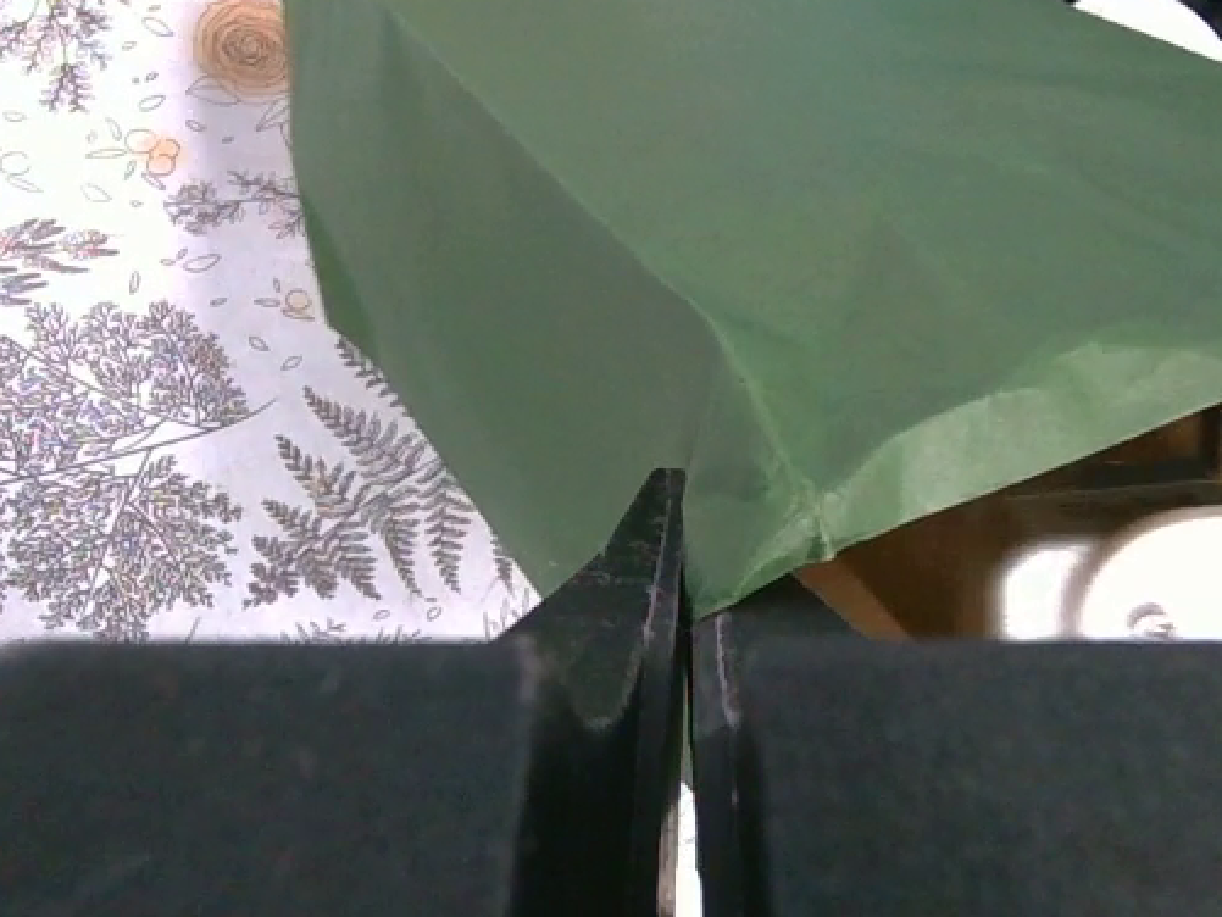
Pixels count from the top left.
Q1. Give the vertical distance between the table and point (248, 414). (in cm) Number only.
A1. 0

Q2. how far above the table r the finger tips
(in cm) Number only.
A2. 23

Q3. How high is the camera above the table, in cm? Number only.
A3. 37

